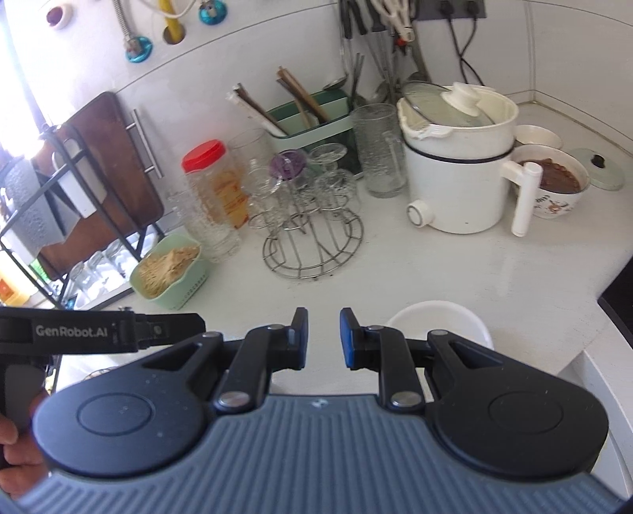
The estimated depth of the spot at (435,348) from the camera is 80 millimetres.
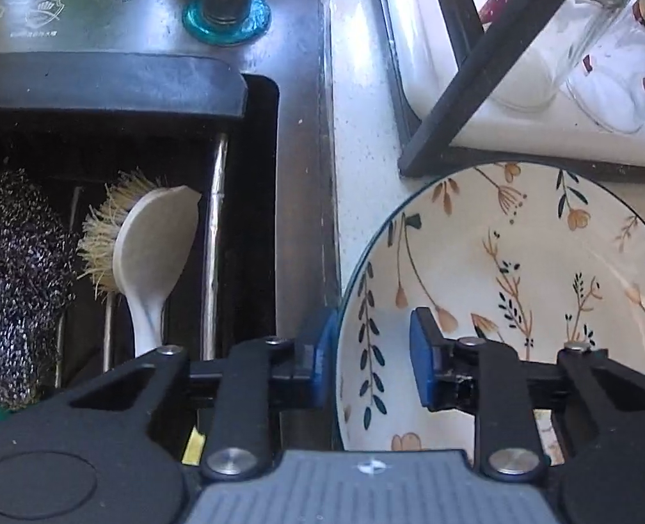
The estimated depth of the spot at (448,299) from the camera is 182 millimetres.
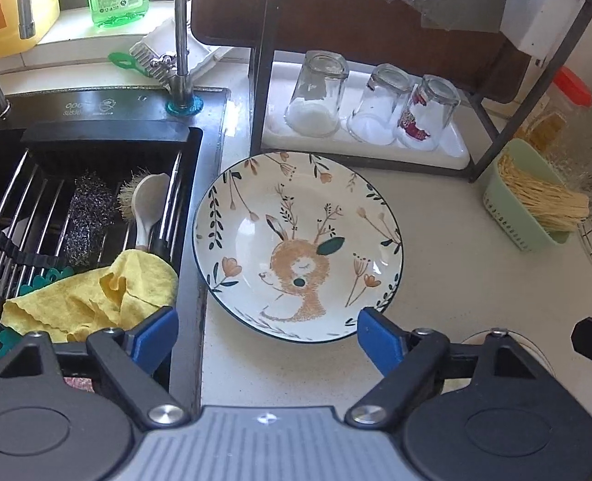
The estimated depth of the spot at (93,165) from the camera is 359 millimetres.
